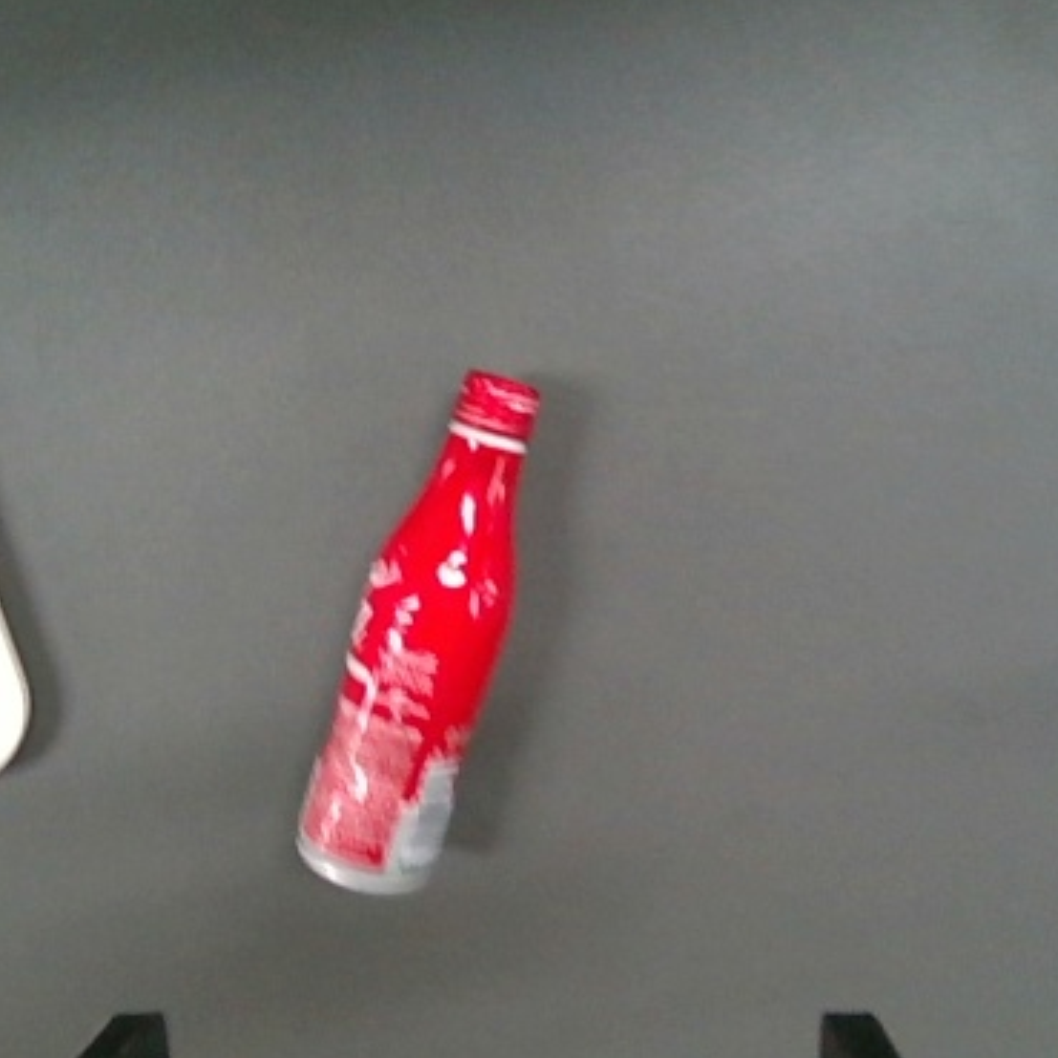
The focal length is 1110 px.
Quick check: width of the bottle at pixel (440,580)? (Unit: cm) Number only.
5.0
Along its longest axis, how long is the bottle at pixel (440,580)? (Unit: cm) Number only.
18.8
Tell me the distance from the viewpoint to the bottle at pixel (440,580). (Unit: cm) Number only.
37.9
